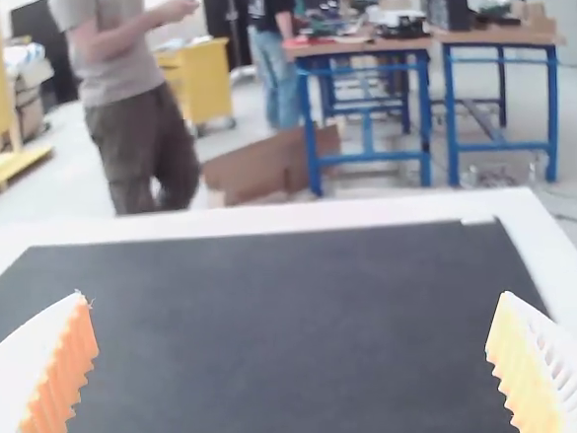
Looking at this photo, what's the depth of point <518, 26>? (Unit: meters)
The depth of point <518, 26> is 3.233 meters.
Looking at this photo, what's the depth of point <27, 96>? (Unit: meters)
The depth of point <27, 96> is 6.227 meters.
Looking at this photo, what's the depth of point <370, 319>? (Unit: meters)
The depth of point <370, 319> is 0.740 meters.
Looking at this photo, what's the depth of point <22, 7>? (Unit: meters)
The depth of point <22, 7> is 6.651 meters.
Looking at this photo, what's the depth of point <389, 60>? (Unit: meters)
The depth of point <389, 60> is 3.276 meters.
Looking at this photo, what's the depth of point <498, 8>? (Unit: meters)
The depth of point <498, 8> is 3.602 meters.
